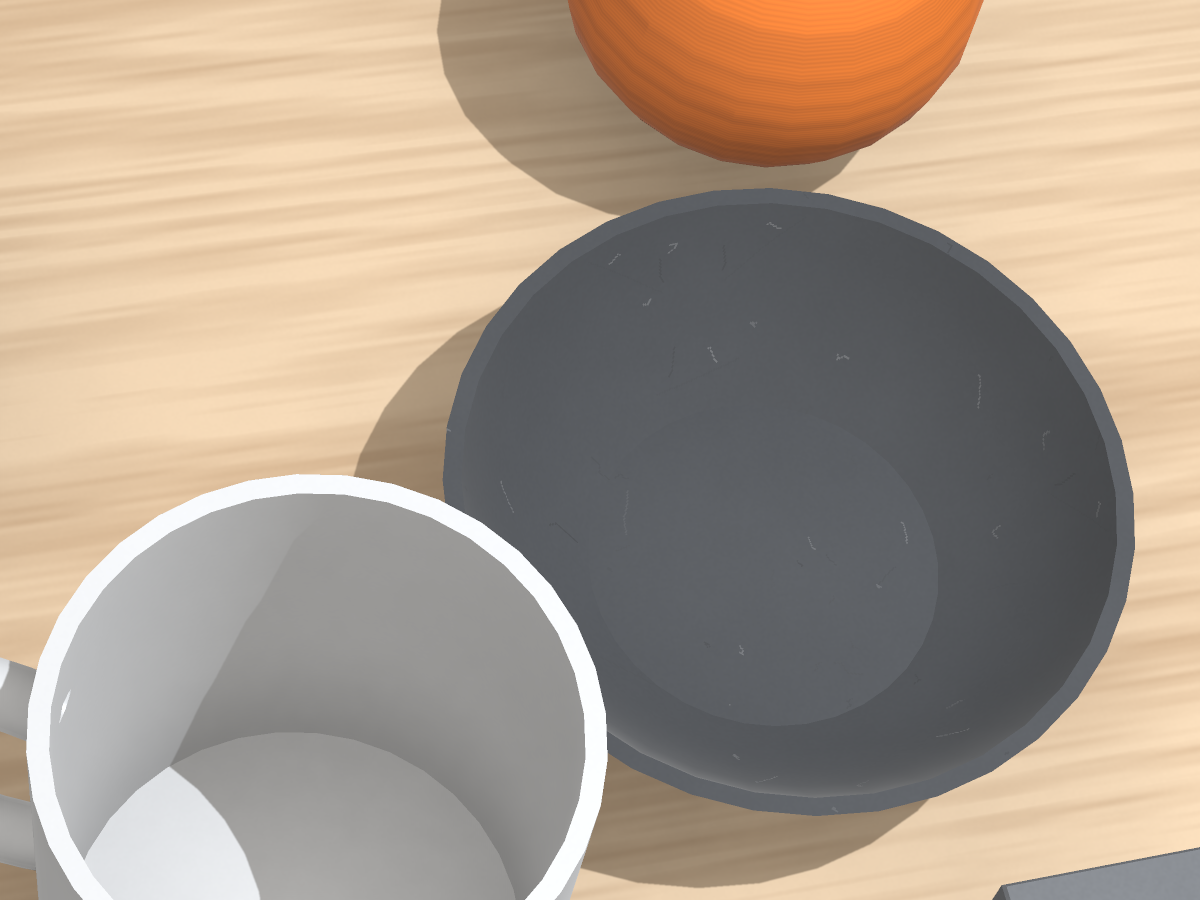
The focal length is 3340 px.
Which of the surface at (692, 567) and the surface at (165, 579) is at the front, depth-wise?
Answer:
The surface at (165, 579)
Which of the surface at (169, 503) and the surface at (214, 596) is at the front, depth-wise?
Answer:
The surface at (214, 596)
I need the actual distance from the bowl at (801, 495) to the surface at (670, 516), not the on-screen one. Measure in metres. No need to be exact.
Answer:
0.02 metres
